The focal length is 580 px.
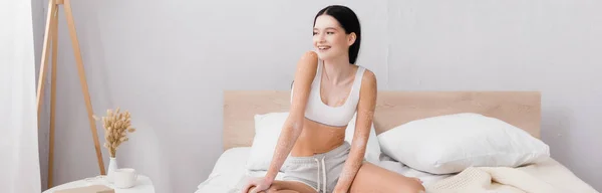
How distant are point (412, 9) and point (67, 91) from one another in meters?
1.69

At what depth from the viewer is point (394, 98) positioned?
2676 mm

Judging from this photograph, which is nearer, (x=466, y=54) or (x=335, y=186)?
(x=335, y=186)

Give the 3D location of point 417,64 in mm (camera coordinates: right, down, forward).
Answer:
(554, -150, 2773)

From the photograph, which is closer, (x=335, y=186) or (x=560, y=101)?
(x=335, y=186)

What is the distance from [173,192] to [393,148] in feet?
3.87

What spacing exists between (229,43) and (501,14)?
1290 millimetres

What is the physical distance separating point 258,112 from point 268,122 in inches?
9.0

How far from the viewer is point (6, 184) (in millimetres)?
2131

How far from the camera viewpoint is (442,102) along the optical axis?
2674mm

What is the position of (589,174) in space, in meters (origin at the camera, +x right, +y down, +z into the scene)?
(1.39, 0.37, 2.81)

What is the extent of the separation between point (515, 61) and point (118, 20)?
1890 millimetres

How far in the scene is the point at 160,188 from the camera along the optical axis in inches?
113

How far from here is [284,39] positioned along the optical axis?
2.78 meters

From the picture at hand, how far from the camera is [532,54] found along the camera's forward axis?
276 cm

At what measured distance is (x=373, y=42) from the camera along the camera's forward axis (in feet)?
9.08

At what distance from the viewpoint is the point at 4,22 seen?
2104 mm

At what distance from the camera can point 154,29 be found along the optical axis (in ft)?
9.12

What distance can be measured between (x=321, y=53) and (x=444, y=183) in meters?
0.59

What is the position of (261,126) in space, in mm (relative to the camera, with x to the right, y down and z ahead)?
(-169, 126, 2490)
